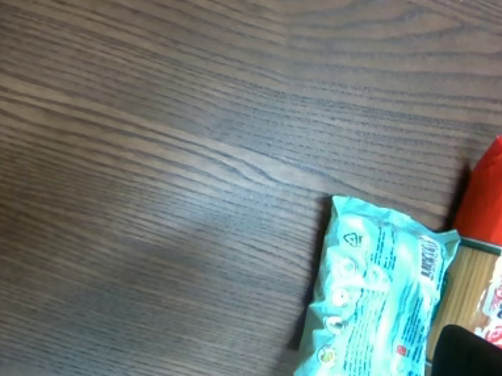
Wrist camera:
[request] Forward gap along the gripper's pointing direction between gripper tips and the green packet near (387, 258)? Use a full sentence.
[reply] To be level with the green packet near (387, 258), the gripper must still advance 13.9 centimeters.
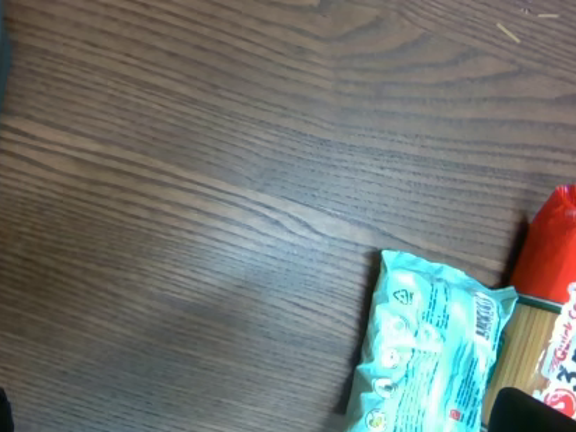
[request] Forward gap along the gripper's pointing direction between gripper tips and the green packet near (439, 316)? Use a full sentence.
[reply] To be level with the green packet near (439, 316), the gripper must still advance 13.9 centimeters.
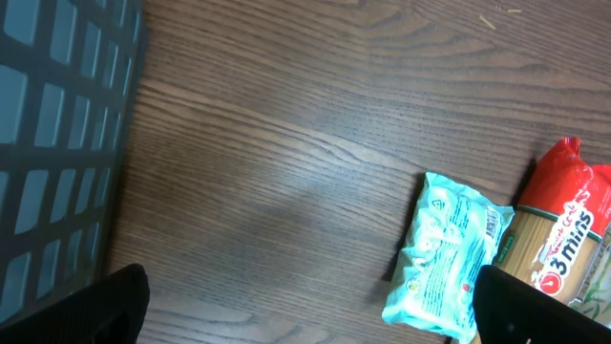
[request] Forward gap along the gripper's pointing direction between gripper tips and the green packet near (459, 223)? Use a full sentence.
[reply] To be level with the green packet near (459, 223), the gripper must still advance 13.6 centimeters.
